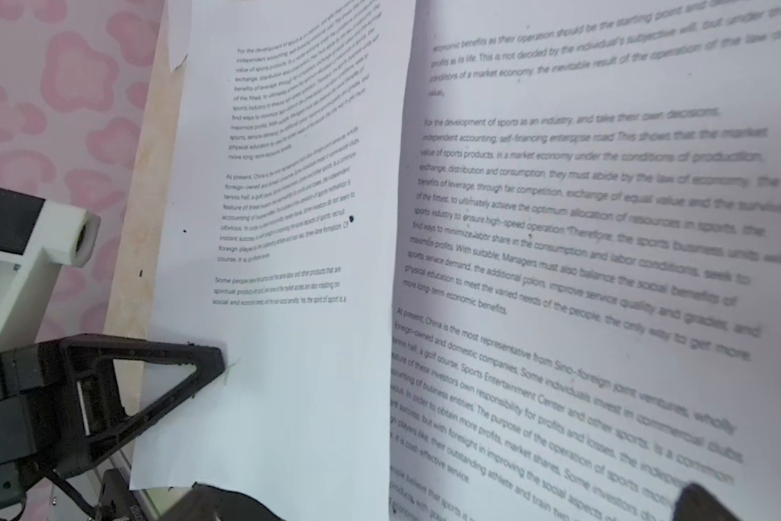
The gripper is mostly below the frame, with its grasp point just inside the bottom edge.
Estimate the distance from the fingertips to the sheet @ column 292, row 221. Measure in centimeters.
21.7
